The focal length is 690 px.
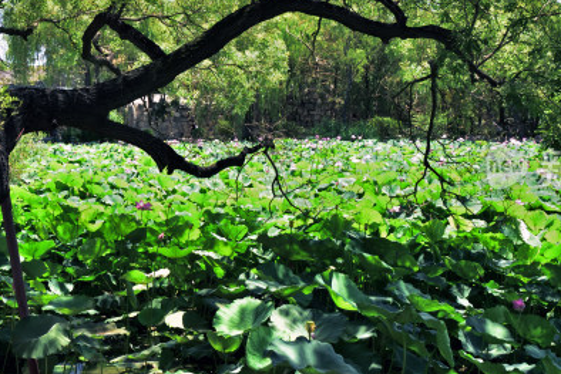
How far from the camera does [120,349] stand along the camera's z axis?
12.0 feet

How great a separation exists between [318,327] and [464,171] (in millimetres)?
5197

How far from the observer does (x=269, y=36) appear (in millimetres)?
10232

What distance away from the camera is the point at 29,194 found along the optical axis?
589 cm

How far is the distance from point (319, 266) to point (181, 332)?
2.97 ft

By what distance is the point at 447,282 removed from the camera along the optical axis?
4.01m

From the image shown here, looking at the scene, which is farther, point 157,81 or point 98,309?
point 157,81

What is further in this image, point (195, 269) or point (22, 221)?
point (22, 221)

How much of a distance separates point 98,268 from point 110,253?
0.11m

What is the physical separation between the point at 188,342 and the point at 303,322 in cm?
100

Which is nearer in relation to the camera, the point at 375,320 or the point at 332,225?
the point at 375,320

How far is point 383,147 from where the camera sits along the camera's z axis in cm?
1325

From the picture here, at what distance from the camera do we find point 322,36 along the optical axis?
1956cm

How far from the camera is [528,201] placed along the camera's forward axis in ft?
19.5

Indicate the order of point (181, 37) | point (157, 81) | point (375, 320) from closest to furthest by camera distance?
point (375, 320) → point (157, 81) → point (181, 37)

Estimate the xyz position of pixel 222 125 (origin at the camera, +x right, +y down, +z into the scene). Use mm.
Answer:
(-549, -578, 6486)

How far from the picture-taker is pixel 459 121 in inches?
203

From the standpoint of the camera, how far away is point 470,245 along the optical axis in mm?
4536

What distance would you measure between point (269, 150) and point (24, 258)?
6.23 feet

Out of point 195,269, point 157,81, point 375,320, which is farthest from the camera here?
point 157,81

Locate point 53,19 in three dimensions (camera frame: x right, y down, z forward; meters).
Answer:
(-1.96, -1.45, 5.80)

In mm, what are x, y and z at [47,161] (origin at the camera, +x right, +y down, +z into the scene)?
(-3396, -372, 9871)

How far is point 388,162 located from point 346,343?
22.4 feet
